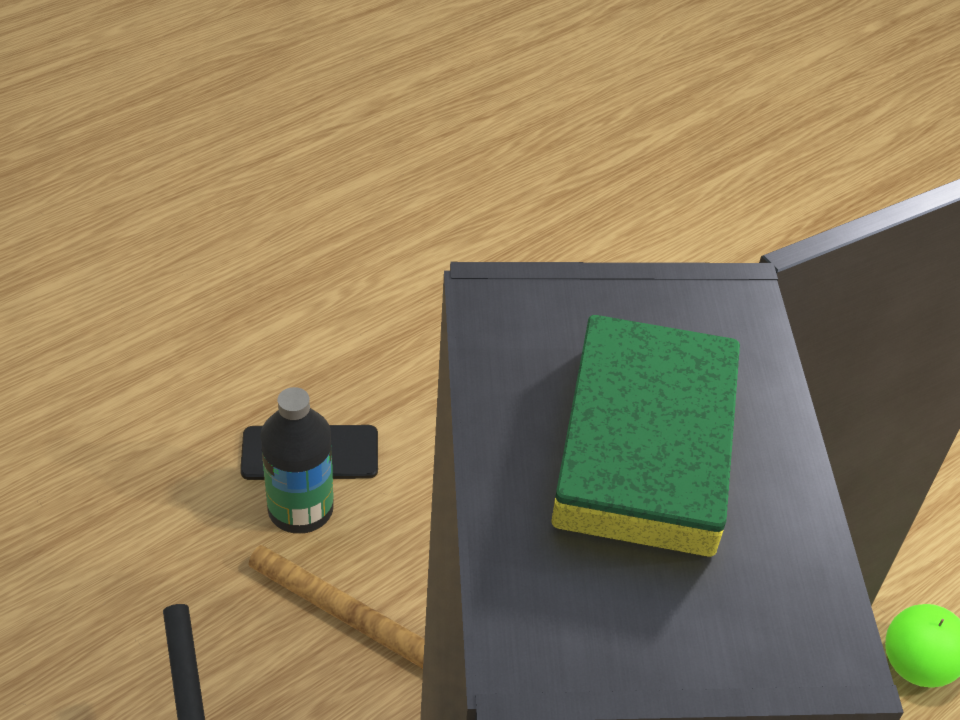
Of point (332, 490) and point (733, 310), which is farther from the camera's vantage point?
point (332, 490)

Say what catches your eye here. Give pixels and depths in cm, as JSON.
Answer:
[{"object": "sponge", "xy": [650, 436], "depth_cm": 59.4}]

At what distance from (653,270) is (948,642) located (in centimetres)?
73.4

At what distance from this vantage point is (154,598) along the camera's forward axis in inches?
52.42

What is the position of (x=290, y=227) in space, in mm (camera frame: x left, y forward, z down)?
(238, 1704, -166)

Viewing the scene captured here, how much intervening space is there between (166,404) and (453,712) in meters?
0.95

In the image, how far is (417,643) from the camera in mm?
1285

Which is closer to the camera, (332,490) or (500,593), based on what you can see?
(500,593)

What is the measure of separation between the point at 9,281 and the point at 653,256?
30.81 inches

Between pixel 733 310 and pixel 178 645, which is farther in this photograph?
pixel 178 645

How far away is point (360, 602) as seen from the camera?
1316mm

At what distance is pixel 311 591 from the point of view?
1.32 metres

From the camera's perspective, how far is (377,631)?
51.02 inches

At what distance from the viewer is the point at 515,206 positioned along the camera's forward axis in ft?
5.76

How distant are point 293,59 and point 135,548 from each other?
33.42 inches

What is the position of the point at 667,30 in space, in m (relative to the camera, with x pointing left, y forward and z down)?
(-0.283, 2.048, -0.497)

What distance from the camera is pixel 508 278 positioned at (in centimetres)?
69.1

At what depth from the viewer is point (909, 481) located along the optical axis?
101.2 centimetres
